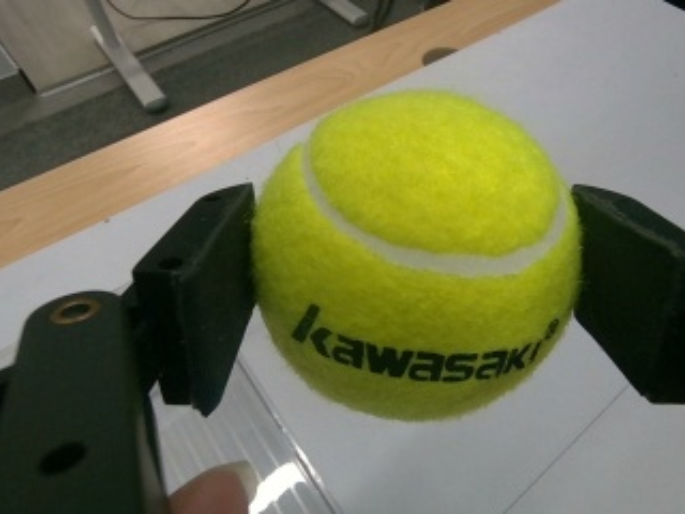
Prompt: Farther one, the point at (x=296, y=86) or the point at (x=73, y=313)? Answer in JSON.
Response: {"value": "point at (x=296, y=86)"}

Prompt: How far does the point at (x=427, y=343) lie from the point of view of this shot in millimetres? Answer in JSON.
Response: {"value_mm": 80}

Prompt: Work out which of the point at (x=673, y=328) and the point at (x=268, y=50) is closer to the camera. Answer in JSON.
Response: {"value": "point at (x=673, y=328)"}

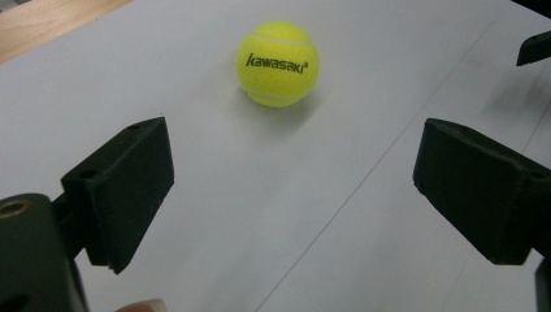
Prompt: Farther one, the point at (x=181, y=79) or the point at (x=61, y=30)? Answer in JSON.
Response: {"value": "point at (x=61, y=30)"}

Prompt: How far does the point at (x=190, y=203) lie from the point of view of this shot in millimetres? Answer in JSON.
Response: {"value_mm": 204}

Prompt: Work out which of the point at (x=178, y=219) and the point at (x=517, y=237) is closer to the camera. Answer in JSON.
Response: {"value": "point at (x=517, y=237)"}

